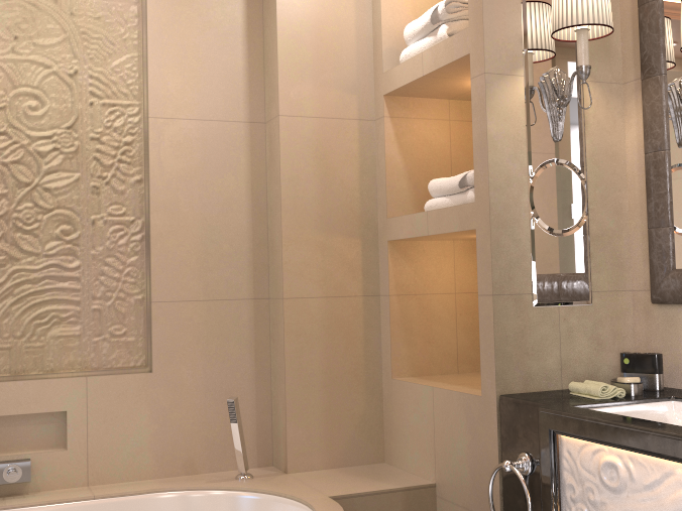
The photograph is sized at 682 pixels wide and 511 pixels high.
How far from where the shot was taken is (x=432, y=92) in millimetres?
3165

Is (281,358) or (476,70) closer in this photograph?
(476,70)

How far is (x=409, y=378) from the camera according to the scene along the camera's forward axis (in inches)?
124

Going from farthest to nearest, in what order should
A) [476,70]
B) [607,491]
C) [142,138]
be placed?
[142,138]
[476,70]
[607,491]

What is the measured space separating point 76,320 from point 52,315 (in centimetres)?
8

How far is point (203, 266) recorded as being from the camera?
3.15 meters

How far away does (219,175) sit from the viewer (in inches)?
125

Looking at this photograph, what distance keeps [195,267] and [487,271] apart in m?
1.10

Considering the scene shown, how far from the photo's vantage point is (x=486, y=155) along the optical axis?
256 cm

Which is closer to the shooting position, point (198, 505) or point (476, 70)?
point (476, 70)

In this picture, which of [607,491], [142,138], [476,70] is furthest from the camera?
[142,138]

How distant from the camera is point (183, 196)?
3134mm

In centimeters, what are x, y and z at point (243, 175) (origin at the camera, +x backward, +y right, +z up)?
(-322, -35, 29)

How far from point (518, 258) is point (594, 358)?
396 millimetres

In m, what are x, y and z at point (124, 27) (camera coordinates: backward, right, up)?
(-3.11, -0.75, 0.79)

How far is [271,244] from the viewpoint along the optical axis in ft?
10.5

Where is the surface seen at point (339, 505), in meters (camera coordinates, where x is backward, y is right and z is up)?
(-2.62, 0.00, -0.73)

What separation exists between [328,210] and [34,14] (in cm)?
119

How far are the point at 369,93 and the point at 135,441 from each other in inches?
58.2

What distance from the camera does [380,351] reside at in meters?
3.23

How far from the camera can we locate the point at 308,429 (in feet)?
10.2

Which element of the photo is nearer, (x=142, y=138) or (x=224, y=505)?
(x=224, y=505)

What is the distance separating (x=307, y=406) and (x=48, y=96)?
1.37m
